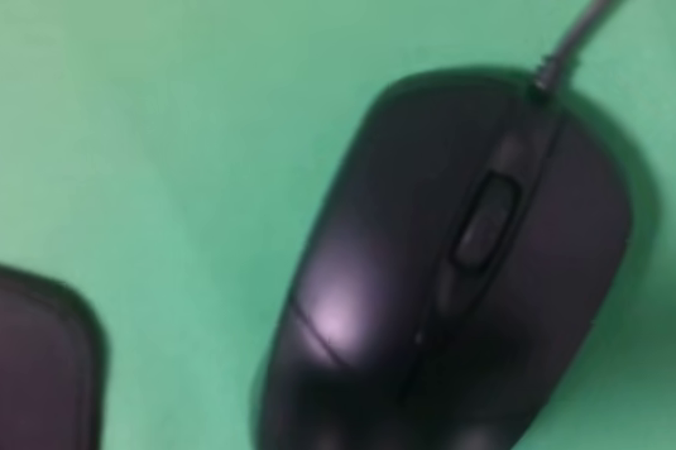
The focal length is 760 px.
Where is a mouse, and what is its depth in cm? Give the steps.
Pixel: (466, 247)
Edges: (311, 231), (577, 351)
Span in pixels = sqrt((577 - 311)**2 + (351 - 231)**2) = 292 px
Real span ~ 5.8 cm
Depth = focal length * real span / span in pixels = 760 * 5.8 / 292 = 15.1 cm
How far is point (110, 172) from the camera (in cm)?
17.5
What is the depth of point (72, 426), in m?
0.198
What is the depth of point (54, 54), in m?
0.167
